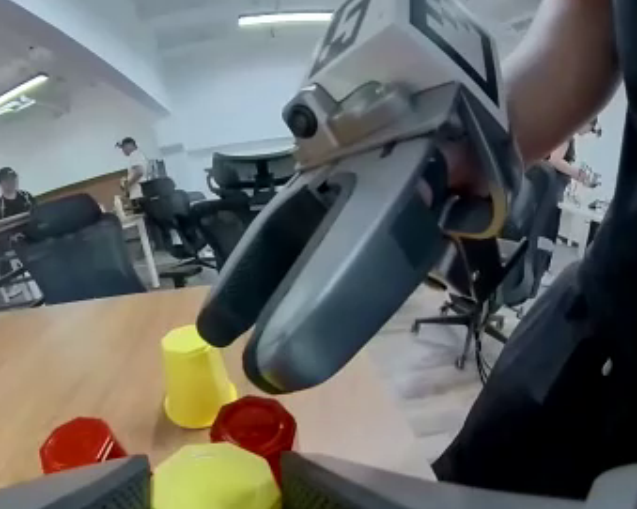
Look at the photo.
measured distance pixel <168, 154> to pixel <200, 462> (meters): 4.794
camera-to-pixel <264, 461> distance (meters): 0.102
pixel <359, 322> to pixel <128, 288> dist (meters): 1.336
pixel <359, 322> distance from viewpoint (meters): 0.085
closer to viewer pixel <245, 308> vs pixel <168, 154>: pixel <245, 308>
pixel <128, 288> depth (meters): 1.097
